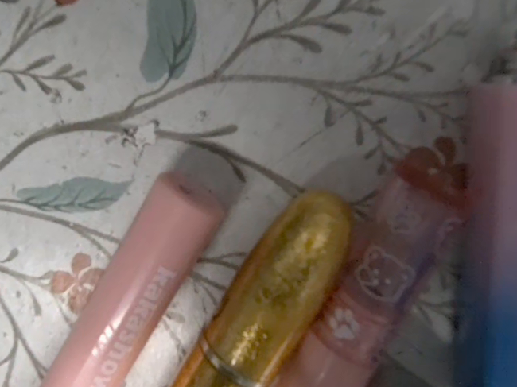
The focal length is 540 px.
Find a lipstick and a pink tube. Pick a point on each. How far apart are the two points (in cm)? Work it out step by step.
Lipstick: at (247, 340), depth ≈ 11.8 cm
Pink tube: at (123, 323), depth ≈ 12.4 cm
Difference across the image ≈ 2.8 cm
Depth difference = 12.4 − 11.8 = 0.6 cm
Total distance = √(difference across the image² + depth difference²) = √(2.8² + 0.6²) = 2.9 cm
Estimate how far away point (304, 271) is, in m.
0.114
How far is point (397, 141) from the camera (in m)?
0.121
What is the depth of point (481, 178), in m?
0.110
